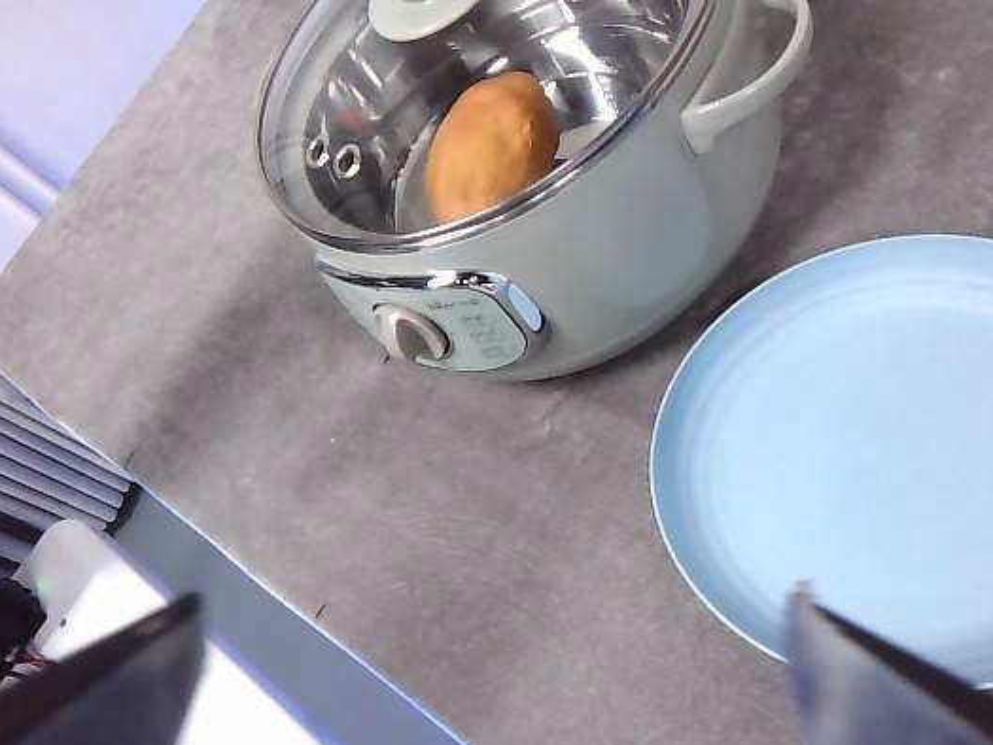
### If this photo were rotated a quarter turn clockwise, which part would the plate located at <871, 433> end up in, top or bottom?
bottom

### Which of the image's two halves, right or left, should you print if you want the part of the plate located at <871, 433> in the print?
right

